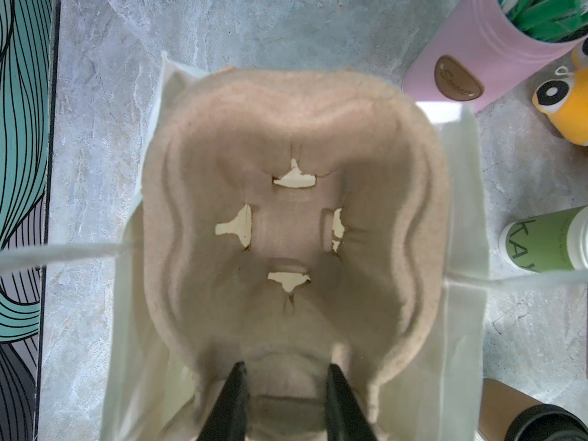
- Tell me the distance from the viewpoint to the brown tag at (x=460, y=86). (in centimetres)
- About 27.1 cm from the camera.
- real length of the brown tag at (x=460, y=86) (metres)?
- 0.054 m end to end.
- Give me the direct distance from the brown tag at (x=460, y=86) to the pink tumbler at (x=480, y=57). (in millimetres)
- I get 36 mm.
